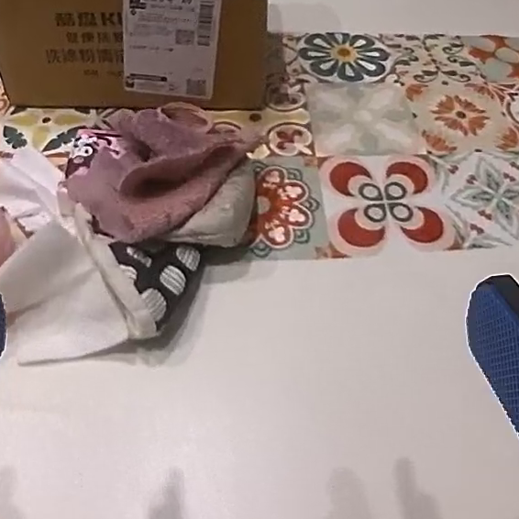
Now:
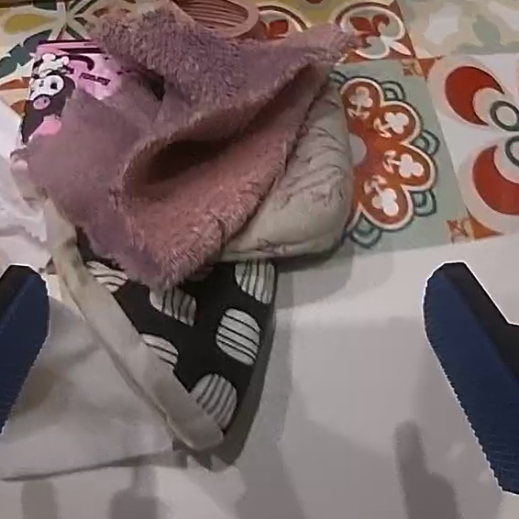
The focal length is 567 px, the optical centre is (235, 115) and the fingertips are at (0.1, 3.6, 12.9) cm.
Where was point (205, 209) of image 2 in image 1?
[161, 207]
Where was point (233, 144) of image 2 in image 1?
[183, 183]
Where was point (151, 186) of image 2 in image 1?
[135, 197]
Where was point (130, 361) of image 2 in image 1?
[112, 275]
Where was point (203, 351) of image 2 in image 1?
[151, 279]
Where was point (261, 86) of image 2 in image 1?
[197, 148]
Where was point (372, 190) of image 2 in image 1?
[270, 227]
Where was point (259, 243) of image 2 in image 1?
[189, 231]
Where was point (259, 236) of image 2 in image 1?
[189, 227]
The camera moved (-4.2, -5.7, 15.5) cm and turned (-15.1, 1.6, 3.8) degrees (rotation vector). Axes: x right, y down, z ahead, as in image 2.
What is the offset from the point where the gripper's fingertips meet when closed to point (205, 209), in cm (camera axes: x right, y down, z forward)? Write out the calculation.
Match in image 1: (161, 207)
Lens distortion: small
Corrected for the turn = (161, 207) rotated by (15.1, -1.6, -3.8) degrees = (147, 62)
Disparity in y = 62 − 209 = -147 px
Pixels from centre = 62 − 115 = -53 px
Depth = (focal length × move down − pixels from centre × move ahead) ÷ disparity = (567 × (-5.7) − (-53) × 15.5) ÷ (-147) = (-3231.9 − (-821.5)) ÷ (-147) = -2410.4 ÷ (-147) = 16.4 cm
Right of the camera = (x − centre x) × depth ÷ focal length = (205 − 235) × 16.4 ÷ 567 = -0.9 cm
Down from the camera = (y − centre y) × depth ÷ focal length = (209 − 115) × 16.4 ÷ 567 = 2.7 cm
Offset = (right, down, depth) − fingertips = (-0.9, 2.7, 16.4) − (0.1, 3.6, 12.9) = (-1.0, -0.9, 3.5) cm
If I closed now, would that point be between the fingertips? no
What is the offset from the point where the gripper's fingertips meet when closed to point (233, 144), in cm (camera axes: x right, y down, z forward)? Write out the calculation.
Match in image 1: (183, 183)
Lens distortion: small
Corrected for the turn = (183, 183) rotated by (15.1, -1.6, -3.8) degrees = (166, 37)
Disparity in y = 37 − 144 = -107 px
Pixels from centre = 37 − 115 = -78 px
Depth = (focal length × move down − pixels from centre × move ahead) ÷ disparity = (567 × (-5.7) − (-78) × 15.5) ÷ (-107) = (-3231.9 − (-1209)) ÷ (-107) = -2022.9 ÷ (-107) = 18.9 cm
Right of the camera = (x − centre x) × depth ÷ focal length = (233 − 235) × 18.9 ÷ 567 = -0.1 cm
Down from the camera = (y − centre y) × depth ÷ focal length = (144 − 115) × 18.9 ÷ 567 = 1.0 cm
Offset = (right, down, depth) − fingertips = (-0.1, 1.0, 18.9) − (0.1, 3.6, 12.9) = (-0.2, -2.6, 6.0) cm
If I closed now, would that point be between the fingertips? no
